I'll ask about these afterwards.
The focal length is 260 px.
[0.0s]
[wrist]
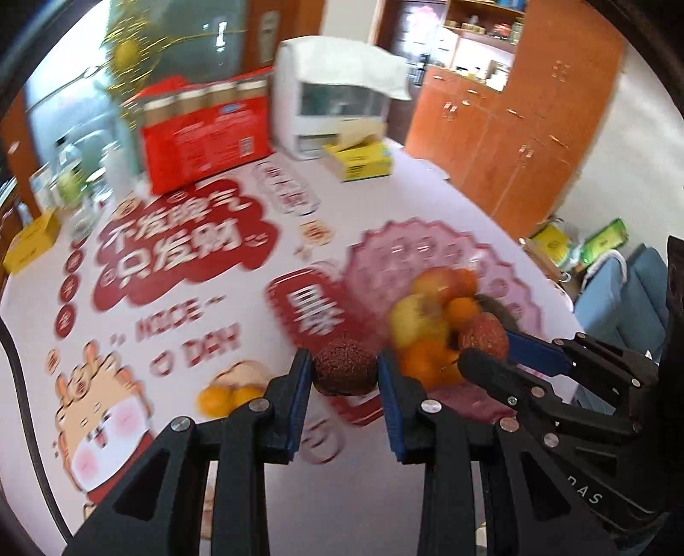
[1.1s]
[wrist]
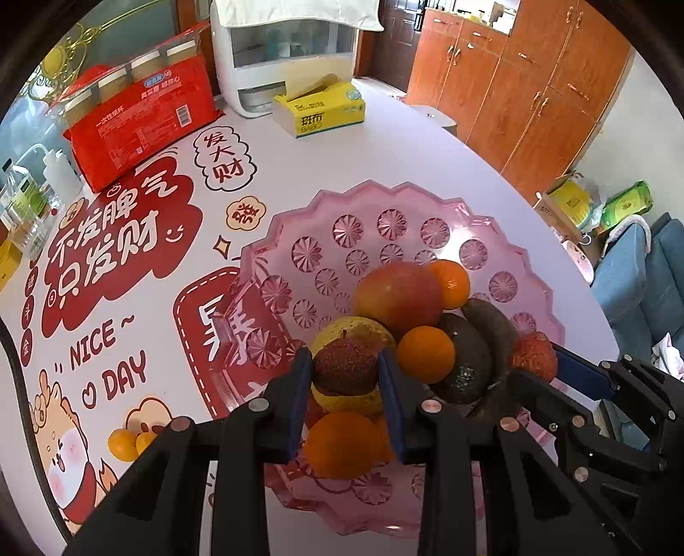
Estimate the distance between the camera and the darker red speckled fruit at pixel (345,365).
4.5in
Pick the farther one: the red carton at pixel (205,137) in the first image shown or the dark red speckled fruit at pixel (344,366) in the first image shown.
the red carton
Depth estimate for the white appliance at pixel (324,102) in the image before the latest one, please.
18.0in
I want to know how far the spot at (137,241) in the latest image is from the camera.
10.3in
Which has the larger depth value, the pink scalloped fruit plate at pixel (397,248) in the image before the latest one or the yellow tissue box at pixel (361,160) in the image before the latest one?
the yellow tissue box
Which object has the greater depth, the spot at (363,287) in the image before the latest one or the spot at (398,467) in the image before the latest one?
the spot at (363,287) in the image before the latest one
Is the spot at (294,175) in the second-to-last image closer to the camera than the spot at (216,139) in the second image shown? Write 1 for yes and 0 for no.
0
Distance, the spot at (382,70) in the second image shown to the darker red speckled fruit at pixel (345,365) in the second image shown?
130.2in
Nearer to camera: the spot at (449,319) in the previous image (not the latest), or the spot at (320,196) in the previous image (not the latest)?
the spot at (449,319) in the previous image (not the latest)
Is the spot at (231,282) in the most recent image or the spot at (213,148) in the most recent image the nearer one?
the spot at (231,282) in the most recent image
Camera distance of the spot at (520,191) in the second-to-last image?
54.9in
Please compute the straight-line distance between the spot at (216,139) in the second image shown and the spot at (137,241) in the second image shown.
9.1in
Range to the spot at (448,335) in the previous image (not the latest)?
10.3in
